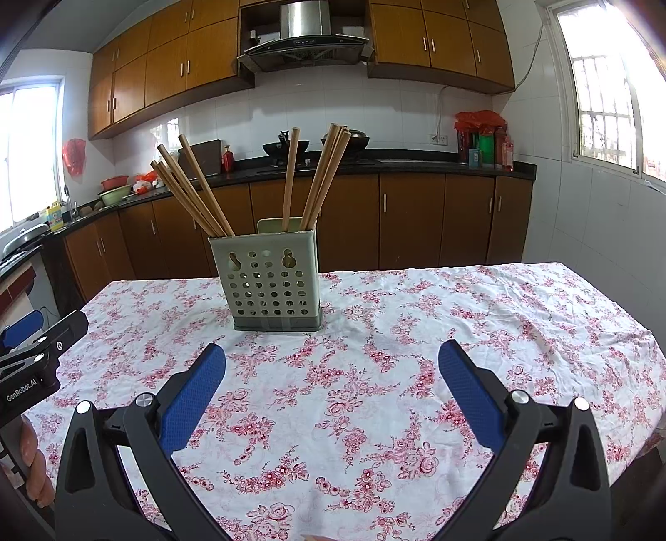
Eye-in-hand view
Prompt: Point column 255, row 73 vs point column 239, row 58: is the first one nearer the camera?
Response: no

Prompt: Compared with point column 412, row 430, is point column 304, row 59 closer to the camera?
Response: no

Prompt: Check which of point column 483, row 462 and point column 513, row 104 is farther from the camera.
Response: point column 513, row 104

